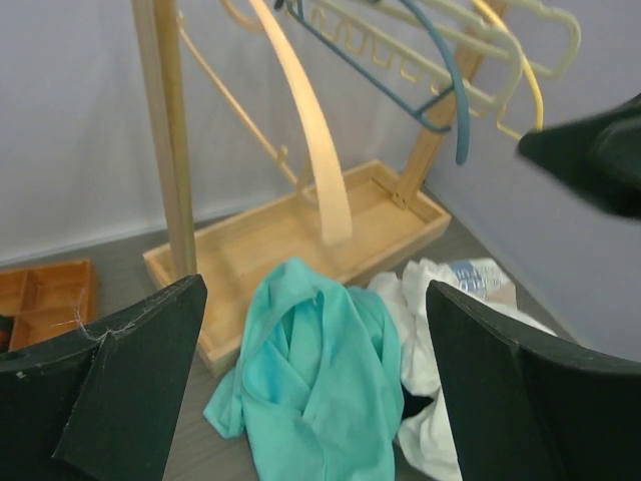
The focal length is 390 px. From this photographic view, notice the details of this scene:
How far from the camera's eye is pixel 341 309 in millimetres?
540

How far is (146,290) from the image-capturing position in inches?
26.42

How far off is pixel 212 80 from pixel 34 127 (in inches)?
10.61

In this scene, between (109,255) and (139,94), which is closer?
(139,94)

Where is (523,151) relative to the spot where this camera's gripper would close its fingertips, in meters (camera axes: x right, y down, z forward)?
(0.112, -0.066, 0.061)

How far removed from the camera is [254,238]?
0.774 metres

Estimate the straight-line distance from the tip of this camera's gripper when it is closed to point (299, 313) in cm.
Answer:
43.0

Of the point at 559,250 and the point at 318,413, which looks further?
the point at 559,250

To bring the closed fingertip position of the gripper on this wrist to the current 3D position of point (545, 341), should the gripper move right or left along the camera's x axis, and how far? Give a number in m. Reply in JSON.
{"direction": "right", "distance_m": 0.053}

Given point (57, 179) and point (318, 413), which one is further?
point (57, 179)

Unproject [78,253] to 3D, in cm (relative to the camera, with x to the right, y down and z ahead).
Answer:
(-43.8, 2.0, 70.4)

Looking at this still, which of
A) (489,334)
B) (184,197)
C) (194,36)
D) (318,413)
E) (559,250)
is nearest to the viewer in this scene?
(489,334)

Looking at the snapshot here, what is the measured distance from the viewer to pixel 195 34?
1.904 feet

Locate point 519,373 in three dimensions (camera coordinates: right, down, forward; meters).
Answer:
(0.041, 0.027, 0.081)

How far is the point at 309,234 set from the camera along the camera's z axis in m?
0.805

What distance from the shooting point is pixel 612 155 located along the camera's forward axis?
0.154m

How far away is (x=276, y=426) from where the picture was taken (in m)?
0.510

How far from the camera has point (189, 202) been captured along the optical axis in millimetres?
435

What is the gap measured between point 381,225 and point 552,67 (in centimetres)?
43.2

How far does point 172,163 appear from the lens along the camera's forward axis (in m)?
0.383

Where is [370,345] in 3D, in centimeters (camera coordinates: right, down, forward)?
(6.2, 12.9, 49.1)

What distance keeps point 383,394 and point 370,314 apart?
4.09 inches

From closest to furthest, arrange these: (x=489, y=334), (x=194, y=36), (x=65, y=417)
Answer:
(x=65, y=417)
(x=489, y=334)
(x=194, y=36)

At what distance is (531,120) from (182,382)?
0.837m

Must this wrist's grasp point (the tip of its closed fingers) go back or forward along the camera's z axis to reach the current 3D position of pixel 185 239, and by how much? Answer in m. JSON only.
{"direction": "forward", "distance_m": 0.326}

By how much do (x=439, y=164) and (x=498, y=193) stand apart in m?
0.188

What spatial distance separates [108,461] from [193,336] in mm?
57
